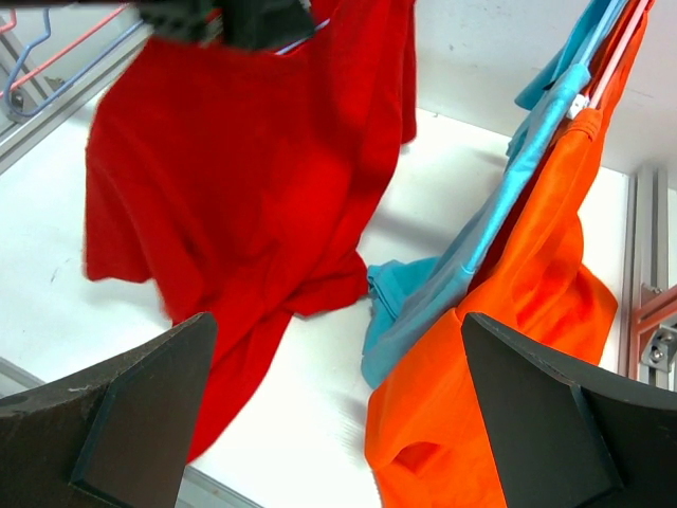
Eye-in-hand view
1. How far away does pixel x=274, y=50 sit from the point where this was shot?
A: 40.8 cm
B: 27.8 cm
B
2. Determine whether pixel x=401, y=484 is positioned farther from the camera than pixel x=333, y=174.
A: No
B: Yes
A
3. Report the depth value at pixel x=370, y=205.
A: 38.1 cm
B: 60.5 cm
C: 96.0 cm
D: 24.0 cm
B
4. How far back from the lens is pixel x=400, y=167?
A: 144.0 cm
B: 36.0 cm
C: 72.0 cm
C
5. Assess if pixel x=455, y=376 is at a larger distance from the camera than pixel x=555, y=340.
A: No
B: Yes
A
